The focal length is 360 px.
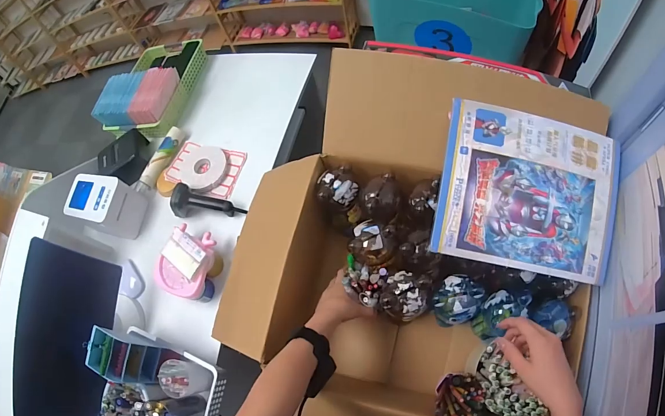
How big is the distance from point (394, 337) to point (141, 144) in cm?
81.4

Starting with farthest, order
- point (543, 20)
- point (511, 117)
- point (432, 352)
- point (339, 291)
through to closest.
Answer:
point (543, 20) → point (432, 352) → point (339, 291) → point (511, 117)

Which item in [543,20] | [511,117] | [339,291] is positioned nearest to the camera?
[511,117]

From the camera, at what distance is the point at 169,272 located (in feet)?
2.297

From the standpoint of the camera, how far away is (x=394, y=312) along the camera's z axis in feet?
1.751

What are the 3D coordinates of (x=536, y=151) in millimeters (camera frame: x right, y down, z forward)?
(291, -91, 450)

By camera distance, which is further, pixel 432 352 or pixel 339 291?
pixel 432 352

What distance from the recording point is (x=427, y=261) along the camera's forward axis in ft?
1.836

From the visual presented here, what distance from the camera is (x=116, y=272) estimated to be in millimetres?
645

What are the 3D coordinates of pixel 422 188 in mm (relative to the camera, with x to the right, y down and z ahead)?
(149, -33, 576)

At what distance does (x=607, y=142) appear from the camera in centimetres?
41.8

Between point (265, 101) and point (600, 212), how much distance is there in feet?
2.644

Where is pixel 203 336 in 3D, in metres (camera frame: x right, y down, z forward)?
(-0.283, 0.267, 0.692)

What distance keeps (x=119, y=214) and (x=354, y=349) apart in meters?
0.627

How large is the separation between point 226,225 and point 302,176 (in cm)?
26.1

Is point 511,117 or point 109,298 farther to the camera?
point 109,298

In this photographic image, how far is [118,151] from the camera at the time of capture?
83.1 cm

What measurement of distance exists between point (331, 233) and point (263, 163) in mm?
245

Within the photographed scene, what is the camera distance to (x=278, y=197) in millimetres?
648

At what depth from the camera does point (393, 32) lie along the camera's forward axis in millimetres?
804

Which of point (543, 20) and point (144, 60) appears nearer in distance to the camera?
point (543, 20)

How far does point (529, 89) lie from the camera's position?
501 millimetres

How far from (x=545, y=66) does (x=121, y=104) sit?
114.0 centimetres
